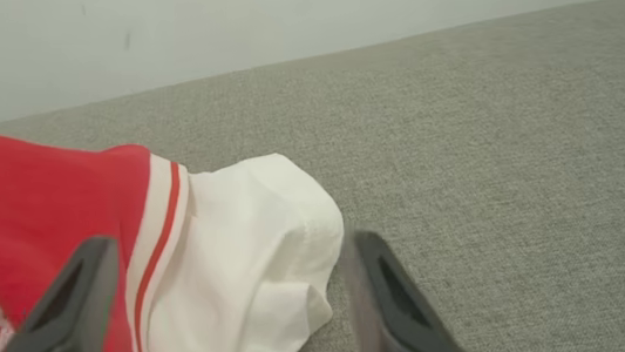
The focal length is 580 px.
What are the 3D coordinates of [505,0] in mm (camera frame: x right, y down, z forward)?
(180, -164, 566)

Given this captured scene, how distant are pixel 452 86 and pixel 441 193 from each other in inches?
4.17

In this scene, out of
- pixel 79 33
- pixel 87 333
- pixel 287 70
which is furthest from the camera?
pixel 79 33

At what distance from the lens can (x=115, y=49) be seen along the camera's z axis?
0.532 m

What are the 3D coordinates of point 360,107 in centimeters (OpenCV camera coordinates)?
(2.6, -3.7, 32.0)

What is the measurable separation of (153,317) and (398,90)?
207mm

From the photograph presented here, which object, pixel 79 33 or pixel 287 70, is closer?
pixel 287 70

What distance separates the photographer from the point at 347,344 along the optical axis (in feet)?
0.624

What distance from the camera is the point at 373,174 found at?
26.4 cm

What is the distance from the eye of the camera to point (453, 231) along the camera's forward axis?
0.227 m

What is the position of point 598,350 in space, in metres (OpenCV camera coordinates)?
(0.086, 0.053, 0.182)

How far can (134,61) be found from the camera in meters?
0.539

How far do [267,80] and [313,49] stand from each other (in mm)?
202

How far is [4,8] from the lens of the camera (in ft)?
1.623

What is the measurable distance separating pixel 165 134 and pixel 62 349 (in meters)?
0.254

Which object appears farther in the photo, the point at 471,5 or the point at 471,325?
the point at 471,5

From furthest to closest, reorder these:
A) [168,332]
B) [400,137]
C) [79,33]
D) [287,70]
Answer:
[79,33], [287,70], [400,137], [168,332]

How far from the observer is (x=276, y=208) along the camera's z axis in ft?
0.685

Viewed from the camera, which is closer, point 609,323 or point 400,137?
point 609,323

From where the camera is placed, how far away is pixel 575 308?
7.67 inches

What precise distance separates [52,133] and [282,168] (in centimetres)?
18.9

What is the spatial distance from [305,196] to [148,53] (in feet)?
1.249

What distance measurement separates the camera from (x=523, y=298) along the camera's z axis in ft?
0.654
